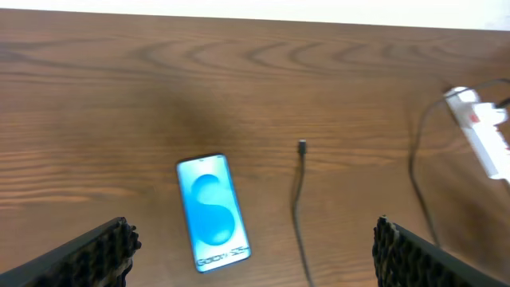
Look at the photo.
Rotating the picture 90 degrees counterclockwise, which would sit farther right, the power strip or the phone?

the phone

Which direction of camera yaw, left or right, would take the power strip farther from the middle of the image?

left

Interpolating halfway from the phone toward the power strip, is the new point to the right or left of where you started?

right

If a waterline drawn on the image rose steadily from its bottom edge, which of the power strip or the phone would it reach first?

the phone

